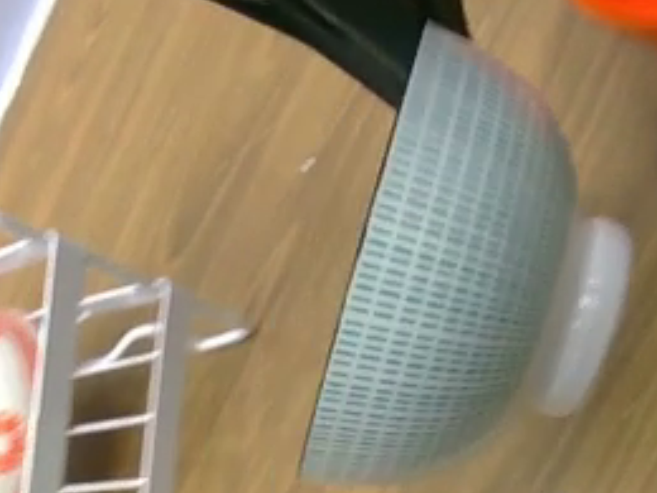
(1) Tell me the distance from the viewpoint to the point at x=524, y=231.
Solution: About 20.4 centimeters.
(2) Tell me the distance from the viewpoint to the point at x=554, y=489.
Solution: About 32.0 centimeters.
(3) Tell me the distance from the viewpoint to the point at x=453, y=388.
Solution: About 20.4 centimeters.
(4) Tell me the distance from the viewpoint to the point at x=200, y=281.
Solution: About 47.3 centimeters.
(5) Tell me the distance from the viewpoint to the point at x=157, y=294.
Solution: About 40.3 centimeters.
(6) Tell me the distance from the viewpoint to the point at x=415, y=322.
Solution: About 19.6 centimeters.
